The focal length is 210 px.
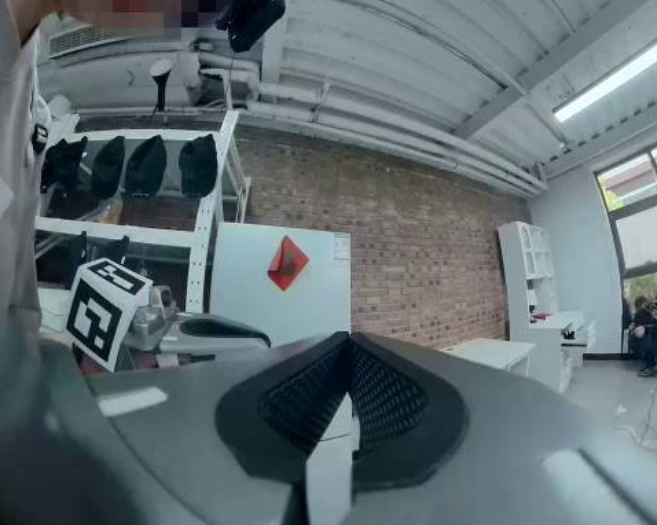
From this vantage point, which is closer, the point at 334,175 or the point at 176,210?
the point at 176,210

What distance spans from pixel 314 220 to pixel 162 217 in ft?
3.367

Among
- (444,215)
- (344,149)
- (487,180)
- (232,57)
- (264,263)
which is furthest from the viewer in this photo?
(487,180)

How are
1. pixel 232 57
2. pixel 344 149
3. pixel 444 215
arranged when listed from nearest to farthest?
pixel 232 57, pixel 344 149, pixel 444 215

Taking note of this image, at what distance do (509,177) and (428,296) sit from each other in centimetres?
183.4

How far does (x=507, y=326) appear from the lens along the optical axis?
5.972 feet

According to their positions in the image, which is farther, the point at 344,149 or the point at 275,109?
the point at 344,149

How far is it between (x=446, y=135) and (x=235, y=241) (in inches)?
68.56

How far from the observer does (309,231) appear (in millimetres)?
799

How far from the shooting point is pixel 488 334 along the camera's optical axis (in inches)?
68.07

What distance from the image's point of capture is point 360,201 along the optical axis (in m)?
1.567

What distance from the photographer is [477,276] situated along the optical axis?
177.9 centimetres

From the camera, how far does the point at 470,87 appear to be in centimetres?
113.6

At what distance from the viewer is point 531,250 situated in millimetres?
1657

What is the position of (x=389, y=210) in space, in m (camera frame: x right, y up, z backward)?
(0.503, 0.422, -1.624)

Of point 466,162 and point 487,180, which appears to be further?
point 487,180

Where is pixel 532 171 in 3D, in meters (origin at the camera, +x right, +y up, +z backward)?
(2.960, 1.257, -1.995)

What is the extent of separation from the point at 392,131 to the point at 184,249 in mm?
1613

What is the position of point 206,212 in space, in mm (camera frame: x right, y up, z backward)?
(-423, 162, -661)

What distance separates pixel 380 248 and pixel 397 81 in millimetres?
1396

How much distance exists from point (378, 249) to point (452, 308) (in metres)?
0.893

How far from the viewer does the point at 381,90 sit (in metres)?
1.354

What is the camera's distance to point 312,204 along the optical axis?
1.468 meters
